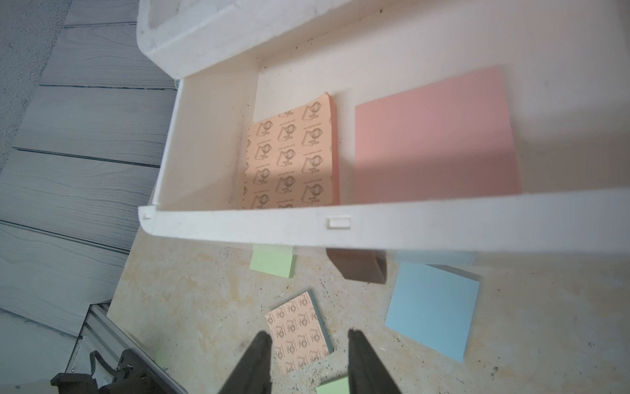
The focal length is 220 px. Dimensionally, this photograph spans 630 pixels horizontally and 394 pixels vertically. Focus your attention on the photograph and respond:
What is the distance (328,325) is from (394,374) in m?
0.087

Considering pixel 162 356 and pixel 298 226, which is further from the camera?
pixel 162 356

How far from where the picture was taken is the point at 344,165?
0.127m

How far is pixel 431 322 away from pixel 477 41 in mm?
230

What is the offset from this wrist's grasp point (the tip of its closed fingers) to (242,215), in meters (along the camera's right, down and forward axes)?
(-0.035, -0.047, 0.002)

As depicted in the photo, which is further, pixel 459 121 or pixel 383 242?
pixel 459 121

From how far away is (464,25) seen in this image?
0.366 ft

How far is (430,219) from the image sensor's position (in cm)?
6.3

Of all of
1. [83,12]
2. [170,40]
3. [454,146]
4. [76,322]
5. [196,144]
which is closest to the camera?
[454,146]

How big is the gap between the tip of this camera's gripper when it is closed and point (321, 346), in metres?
0.217

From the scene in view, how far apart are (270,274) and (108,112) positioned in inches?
22.72

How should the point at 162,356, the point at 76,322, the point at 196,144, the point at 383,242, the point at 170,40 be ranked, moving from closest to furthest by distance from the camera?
the point at 383,242 → the point at 170,40 → the point at 196,144 → the point at 162,356 → the point at 76,322

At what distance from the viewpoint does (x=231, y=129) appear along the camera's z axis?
0.526 feet

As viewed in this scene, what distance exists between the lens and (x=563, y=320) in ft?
0.646

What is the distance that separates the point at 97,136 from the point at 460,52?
74.2 centimetres

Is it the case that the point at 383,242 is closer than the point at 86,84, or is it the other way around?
the point at 383,242

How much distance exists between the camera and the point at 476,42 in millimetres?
106

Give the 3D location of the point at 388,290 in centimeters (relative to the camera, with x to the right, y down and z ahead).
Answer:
(9.5, 9.6, 26.7)

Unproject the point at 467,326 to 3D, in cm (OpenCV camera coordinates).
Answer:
(15.4, 11.1, 21.7)

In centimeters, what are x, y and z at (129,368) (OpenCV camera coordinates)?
(-31.8, 26.5, 38.4)

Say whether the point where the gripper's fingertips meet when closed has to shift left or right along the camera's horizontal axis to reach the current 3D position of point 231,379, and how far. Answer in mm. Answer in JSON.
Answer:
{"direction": "left", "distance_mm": 29}

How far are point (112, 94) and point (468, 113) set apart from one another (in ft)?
2.476

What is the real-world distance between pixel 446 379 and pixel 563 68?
257mm

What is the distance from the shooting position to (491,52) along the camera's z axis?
10.1 cm

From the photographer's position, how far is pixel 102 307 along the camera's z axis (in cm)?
54.3

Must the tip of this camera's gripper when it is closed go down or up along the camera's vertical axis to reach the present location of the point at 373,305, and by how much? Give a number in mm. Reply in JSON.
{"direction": "down", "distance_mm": 64}

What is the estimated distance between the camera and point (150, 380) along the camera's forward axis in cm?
37.1
